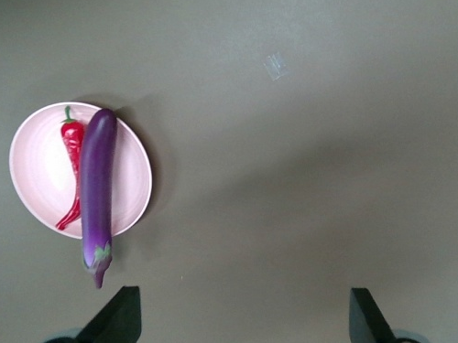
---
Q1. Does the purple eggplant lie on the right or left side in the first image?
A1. left

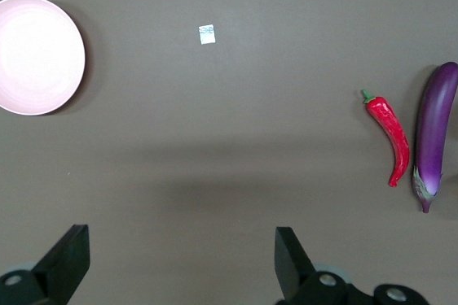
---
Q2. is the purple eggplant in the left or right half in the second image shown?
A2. right

